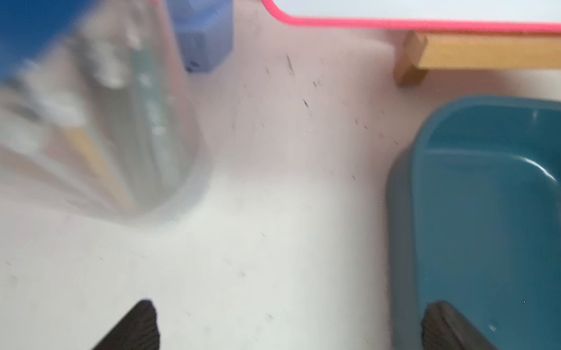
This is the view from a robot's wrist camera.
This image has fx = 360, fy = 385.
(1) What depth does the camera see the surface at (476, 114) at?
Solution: About 215 mm.
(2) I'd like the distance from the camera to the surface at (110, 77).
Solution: Depth: 66 mm.
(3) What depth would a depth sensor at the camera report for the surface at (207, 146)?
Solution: Looks like 234 mm.
